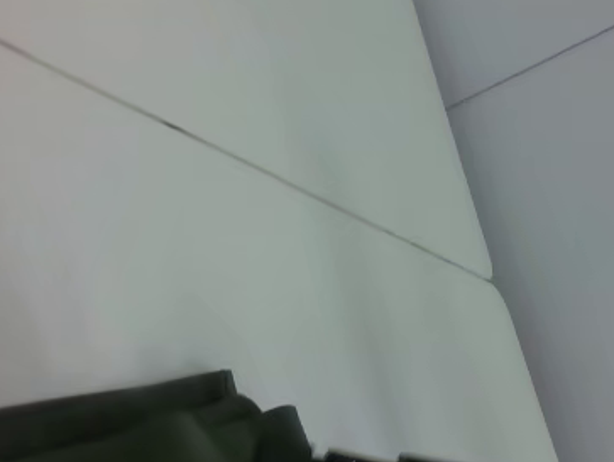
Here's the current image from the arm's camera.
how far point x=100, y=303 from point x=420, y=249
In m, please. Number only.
0.396
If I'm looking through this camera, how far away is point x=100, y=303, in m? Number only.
0.409
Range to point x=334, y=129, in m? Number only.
0.712
